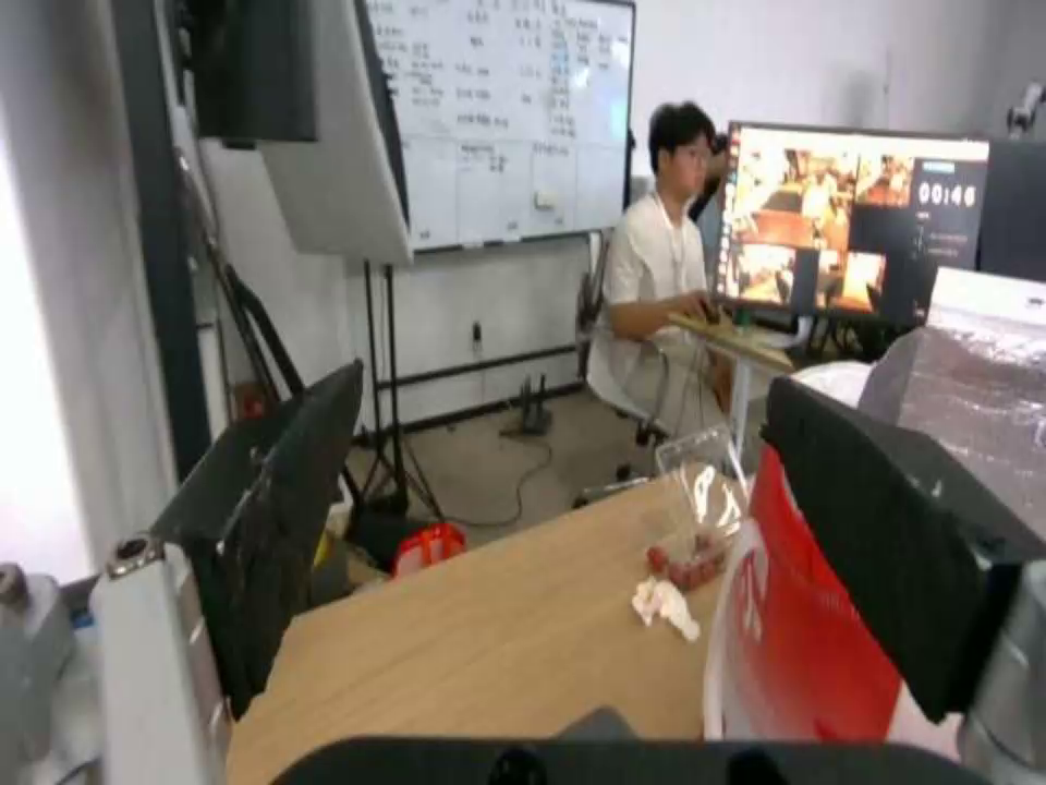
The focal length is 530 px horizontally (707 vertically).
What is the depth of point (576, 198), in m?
3.134
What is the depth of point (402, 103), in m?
2.493
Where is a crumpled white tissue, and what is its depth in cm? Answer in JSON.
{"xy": [666, 604], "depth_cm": 64.4}
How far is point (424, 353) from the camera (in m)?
3.056
